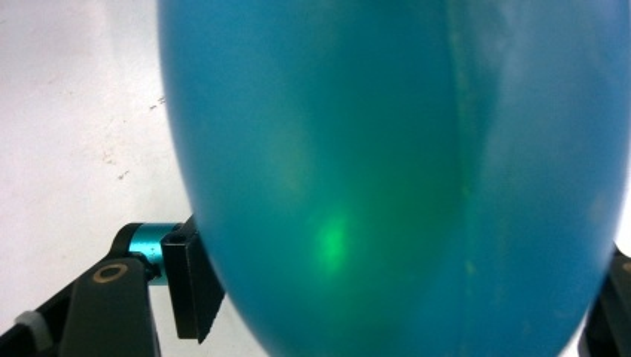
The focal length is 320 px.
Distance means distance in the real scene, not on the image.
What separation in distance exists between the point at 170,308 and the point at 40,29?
0.25 meters

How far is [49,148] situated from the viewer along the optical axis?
21.7cm

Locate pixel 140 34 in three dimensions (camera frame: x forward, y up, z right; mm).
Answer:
(246, 110, -134)

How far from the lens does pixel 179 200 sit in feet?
0.66

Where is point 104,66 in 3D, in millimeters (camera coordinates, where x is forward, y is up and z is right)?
(238, 83, -156)

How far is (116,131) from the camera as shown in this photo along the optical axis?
0.22 m

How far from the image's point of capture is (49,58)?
0.798 ft

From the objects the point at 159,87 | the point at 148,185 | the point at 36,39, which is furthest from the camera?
the point at 36,39

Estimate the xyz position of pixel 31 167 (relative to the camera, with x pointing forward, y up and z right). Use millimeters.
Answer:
(213, 7, -188)

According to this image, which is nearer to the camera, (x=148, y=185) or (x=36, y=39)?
(x=148, y=185)

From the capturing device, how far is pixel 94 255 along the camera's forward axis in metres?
0.19

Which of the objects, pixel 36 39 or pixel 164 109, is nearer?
pixel 164 109

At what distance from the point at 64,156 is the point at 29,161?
0.080 ft

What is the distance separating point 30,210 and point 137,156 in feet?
0.24

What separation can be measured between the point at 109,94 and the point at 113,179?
0.219 feet

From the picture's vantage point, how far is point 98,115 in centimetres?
22.4

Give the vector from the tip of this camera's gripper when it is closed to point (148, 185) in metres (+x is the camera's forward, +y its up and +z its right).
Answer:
(0.092, 0.002, -0.115)

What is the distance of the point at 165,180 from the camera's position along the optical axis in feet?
0.67

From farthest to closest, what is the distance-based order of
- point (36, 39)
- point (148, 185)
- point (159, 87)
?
point (36, 39) > point (159, 87) > point (148, 185)

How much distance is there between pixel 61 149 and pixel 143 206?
76mm

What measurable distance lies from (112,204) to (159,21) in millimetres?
143

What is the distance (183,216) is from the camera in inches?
7.71

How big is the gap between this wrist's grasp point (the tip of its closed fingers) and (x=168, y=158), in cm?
14.4

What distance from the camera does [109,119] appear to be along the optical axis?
0.729 feet
